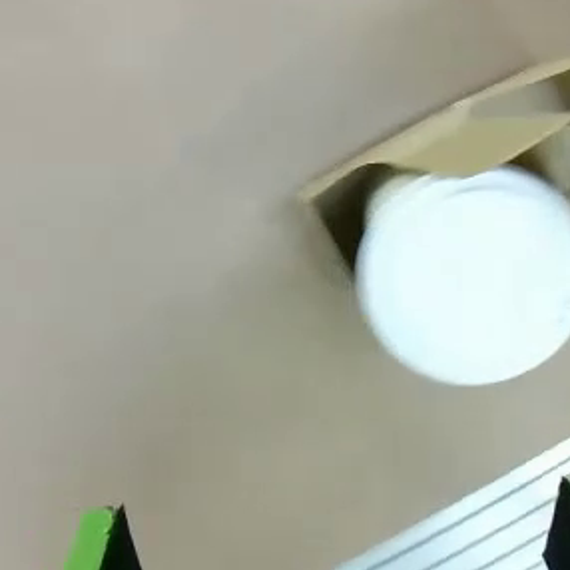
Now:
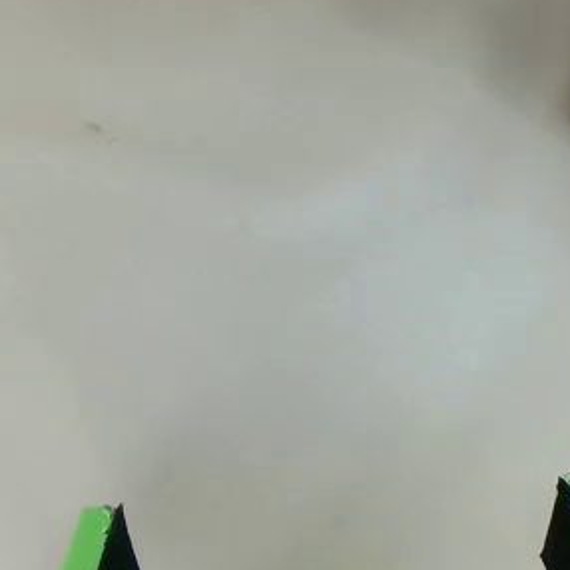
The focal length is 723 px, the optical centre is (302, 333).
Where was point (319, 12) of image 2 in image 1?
[120, 21]
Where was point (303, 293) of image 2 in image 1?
[30, 242]
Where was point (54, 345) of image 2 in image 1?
out of view
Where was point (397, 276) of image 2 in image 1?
[101, 252]
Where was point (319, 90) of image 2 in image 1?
[94, 88]
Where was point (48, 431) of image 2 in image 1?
out of view
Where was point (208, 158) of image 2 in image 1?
out of view
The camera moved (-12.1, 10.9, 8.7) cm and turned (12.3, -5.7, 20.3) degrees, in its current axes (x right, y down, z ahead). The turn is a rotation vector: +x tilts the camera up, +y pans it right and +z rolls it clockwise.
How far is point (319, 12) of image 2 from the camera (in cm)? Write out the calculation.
Same point in image 1: (120, 21)
Lens distortion: too large to triangulate
Depth by eye ≈ 35.1 cm
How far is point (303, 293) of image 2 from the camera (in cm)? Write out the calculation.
Same point in image 1: (30, 242)
Lens distortion: too large to triangulate
Depth by eye ≈ 35.2 cm
